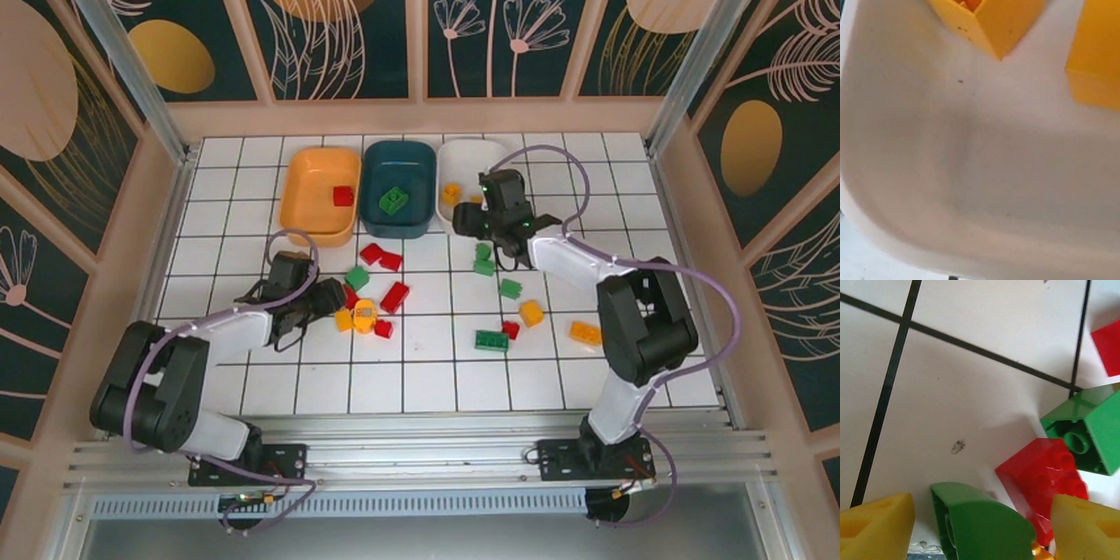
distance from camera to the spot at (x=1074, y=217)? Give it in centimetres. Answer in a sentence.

The depth is 20.1 cm.

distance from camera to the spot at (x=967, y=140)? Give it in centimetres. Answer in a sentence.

The depth is 22.0 cm.

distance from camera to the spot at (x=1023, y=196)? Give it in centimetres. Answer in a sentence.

The depth is 20.8 cm.

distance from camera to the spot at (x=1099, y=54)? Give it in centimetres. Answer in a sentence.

The depth is 18.0 cm.

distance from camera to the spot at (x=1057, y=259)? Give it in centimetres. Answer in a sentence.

The depth is 19.8 cm.

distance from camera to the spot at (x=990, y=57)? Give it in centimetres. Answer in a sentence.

The depth is 22.9 cm.

